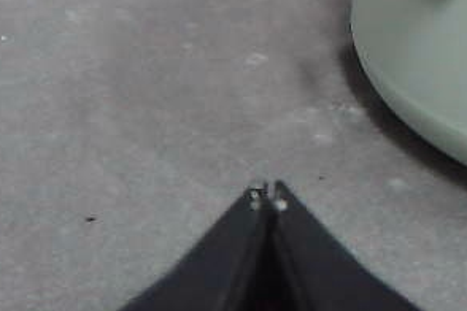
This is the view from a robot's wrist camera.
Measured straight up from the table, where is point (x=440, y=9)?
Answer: ~8.3 cm
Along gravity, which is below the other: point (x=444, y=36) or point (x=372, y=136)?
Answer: point (x=372, y=136)
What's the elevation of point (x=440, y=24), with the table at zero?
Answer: ~7.6 cm
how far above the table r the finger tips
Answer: ~11.6 cm
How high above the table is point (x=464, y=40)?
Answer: ~7.4 cm
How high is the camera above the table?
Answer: ~20.8 cm
